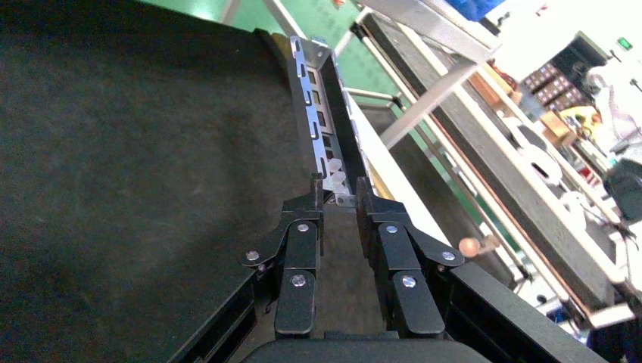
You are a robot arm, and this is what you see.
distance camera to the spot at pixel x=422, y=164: 1539 millimeters
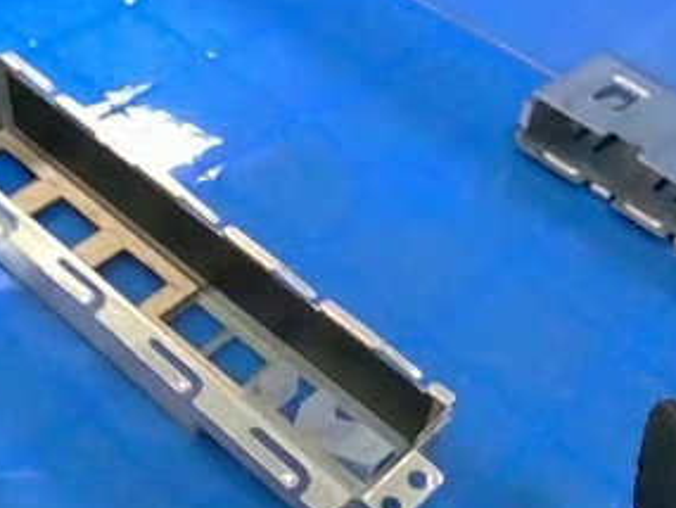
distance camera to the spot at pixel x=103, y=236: 223 millimeters
